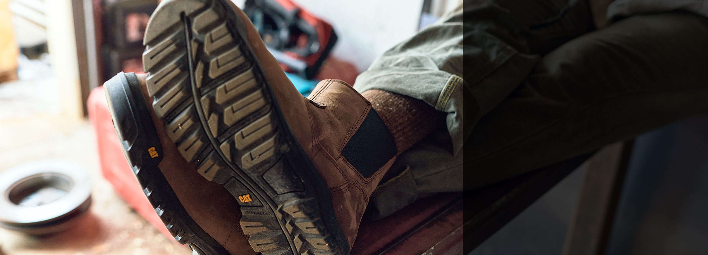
Input: Between the black elastic gusset panel @ x=370, y=145 and the brown knit sock @ x=403, y=118, how far is it?
Output: Around 71 mm.
Input: How wide is the brown knit sock from the gripper's point of view?
Output: About 96 mm across.
Input: Width of the black elastic gusset panel please.
Output: 60 mm wide.
